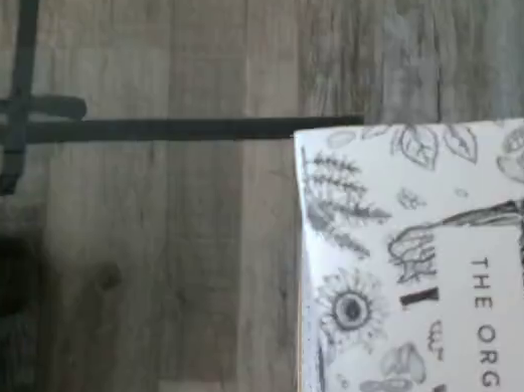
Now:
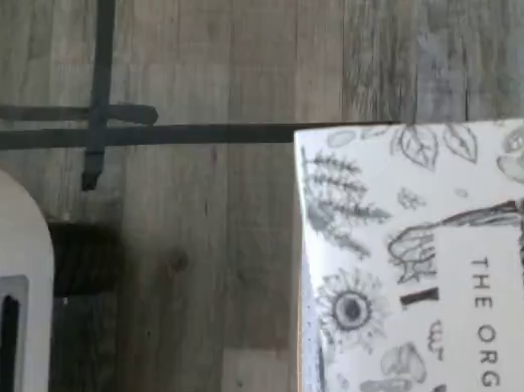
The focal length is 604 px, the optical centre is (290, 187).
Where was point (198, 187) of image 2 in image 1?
[133, 191]
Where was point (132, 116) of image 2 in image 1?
[57, 109]
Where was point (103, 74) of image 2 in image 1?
[24, 62]
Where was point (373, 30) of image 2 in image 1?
[334, 11]
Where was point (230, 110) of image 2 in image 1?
[171, 102]
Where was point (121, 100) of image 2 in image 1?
[45, 90]
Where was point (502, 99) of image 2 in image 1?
[479, 90]
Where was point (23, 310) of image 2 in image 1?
out of view
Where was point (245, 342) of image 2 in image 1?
[186, 370]
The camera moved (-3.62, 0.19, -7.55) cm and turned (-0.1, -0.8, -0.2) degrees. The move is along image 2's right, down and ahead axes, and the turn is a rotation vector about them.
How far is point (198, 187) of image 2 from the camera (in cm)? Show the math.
Same point in image 1: (133, 191)
Lens distortion: small
With the camera's turn undone = (133, 191) rotated by (0.1, 0.8, 0.2) degrees = (142, 189)
Parallax in x = 142 - 198 = -56 px
Pixels from centre = 142 - 290 = -148 px
Depth = (focal length * move right - pixels from centre * move ahead) / parallax = (604 * (-3.62) - (-148) * (-7.55)) / (-56) = (-2186.48 - 1117.4) / (-56) = -3303.88 / (-56) = 59.0 cm
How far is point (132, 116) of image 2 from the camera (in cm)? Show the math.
Same point in image 1: (57, 109)
Lens distortion: small
With the camera's turn undone = (57, 109) rotated by (0.1, 0.8, 0.2) degrees = (67, 108)
Parallax in x = 67 - 132 = -65 px
Pixels from centre = 67 - 290 = -223 px
Depth = (focal length * move right - pixels from centre * move ahead) / parallax = (604 * (-3.62) - (-223) * (-7.55)) / (-65) = (-2186.48 - 1683.65) / (-65) = -3870.13 / (-65) = 59.5 cm
